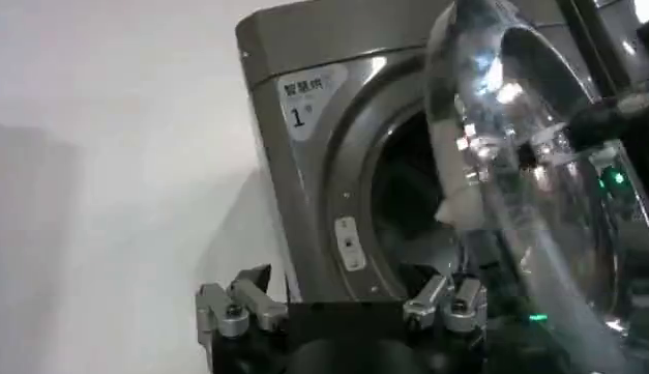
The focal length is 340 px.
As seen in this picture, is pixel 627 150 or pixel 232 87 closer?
pixel 627 150

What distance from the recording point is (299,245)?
53.7cm

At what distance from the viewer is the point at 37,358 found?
40.84 inches

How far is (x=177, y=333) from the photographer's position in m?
1.107

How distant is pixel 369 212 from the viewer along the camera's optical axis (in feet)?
1.863

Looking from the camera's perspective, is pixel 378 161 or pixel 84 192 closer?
pixel 378 161

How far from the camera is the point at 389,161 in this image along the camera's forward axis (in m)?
0.627

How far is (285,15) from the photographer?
1.998ft

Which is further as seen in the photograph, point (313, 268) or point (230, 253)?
point (230, 253)

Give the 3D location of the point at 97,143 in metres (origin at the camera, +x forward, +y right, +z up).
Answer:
(1.239, -0.829, 0.159)

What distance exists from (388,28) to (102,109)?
45.31 inches

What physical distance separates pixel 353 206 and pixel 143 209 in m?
0.938

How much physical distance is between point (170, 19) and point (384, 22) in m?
1.154

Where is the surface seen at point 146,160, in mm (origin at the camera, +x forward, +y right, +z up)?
(1248, -653, 98)

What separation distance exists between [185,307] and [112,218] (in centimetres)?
40.5

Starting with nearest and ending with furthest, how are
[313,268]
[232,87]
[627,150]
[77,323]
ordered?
1. [313,268]
2. [627,150]
3. [77,323]
4. [232,87]

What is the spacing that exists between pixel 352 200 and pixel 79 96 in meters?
1.253

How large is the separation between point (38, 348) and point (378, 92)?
126.9 centimetres

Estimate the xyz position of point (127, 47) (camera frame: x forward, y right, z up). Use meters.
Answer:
(1.356, -0.783, 0.556)

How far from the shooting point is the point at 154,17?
1.406m

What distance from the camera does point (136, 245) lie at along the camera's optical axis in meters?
1.166

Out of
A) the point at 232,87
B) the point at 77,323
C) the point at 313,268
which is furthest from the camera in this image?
the point at 232,87

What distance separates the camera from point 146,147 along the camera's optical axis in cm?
126.0
